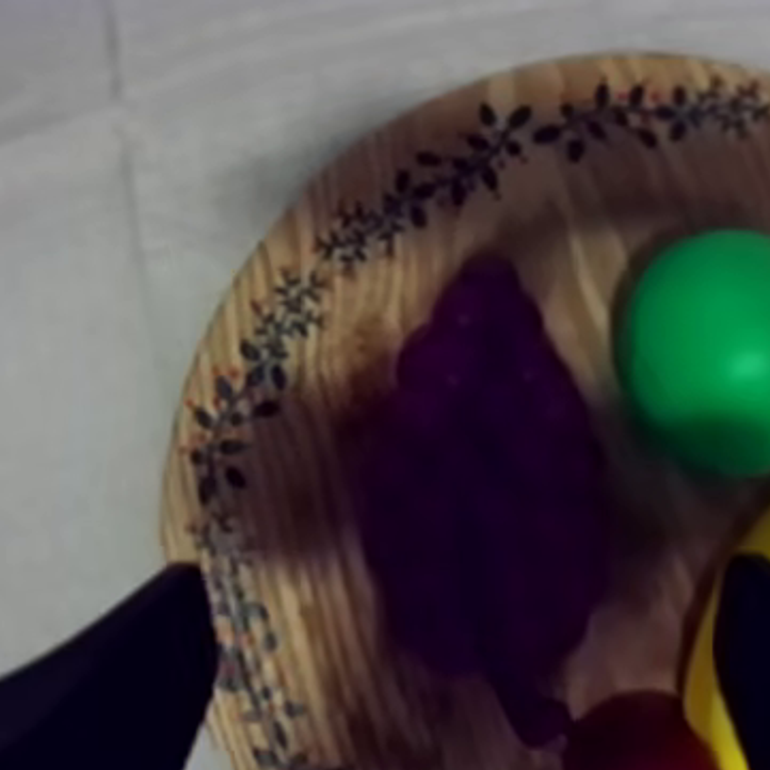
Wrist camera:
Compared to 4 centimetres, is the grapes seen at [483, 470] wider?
Yes
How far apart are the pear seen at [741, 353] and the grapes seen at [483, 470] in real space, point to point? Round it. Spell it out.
Seven centimetres
